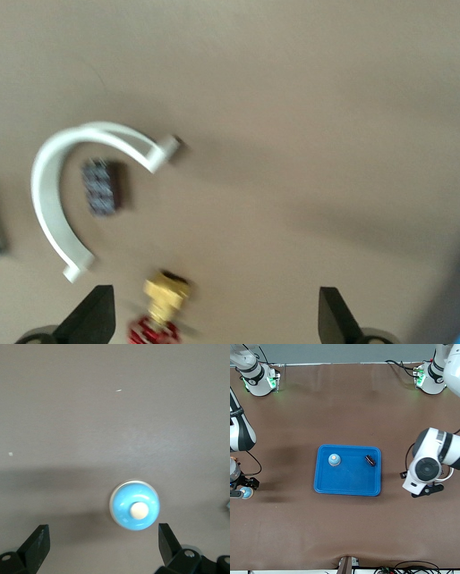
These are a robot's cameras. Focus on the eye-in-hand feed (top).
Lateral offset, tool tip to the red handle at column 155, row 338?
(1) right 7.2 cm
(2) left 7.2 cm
2

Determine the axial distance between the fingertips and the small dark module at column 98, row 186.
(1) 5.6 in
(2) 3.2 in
1

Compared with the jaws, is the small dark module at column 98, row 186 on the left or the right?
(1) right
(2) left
2

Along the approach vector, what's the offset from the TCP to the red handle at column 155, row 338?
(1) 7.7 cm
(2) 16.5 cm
2

